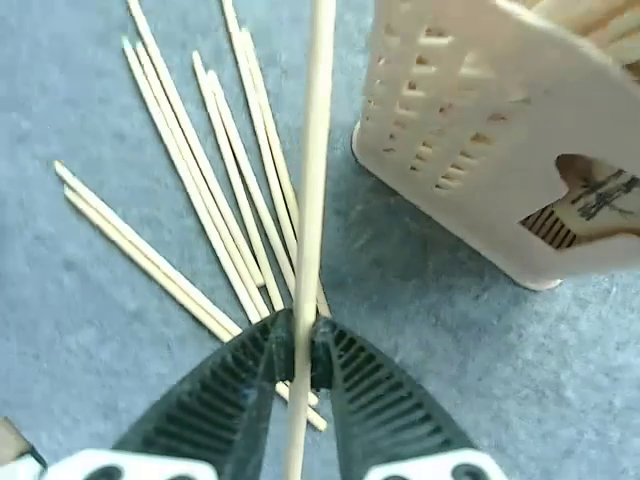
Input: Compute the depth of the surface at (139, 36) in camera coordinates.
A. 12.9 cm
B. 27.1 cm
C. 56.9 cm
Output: B
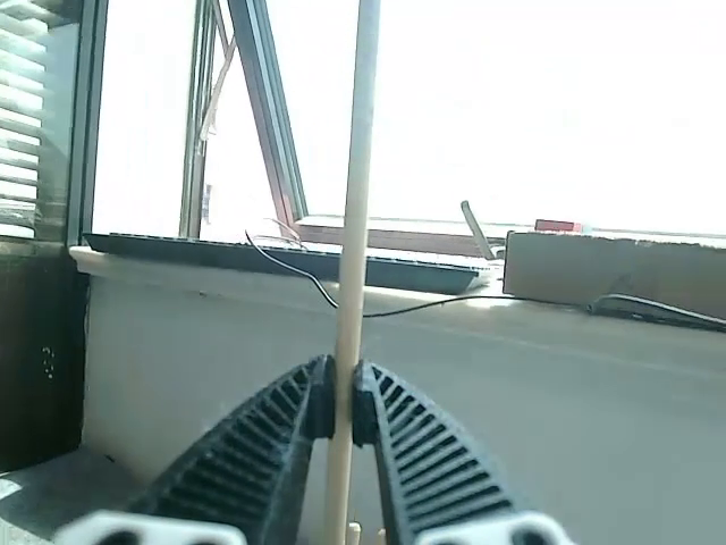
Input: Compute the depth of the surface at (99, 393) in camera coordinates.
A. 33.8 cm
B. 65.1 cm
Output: B
